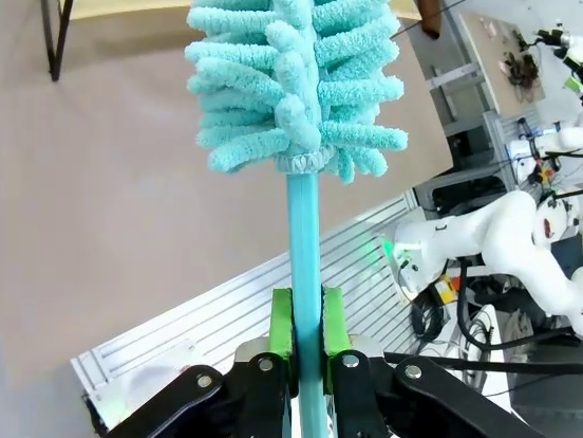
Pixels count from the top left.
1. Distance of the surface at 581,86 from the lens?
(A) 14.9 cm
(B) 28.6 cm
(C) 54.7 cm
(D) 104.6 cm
C
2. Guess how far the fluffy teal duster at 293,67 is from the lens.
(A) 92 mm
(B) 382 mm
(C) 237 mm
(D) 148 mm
A
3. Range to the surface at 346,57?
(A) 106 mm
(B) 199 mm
A
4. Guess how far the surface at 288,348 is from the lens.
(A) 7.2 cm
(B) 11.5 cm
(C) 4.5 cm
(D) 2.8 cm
B
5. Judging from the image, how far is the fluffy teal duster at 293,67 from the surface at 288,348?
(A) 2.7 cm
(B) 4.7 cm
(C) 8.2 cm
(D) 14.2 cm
C
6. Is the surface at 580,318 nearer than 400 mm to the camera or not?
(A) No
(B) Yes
A
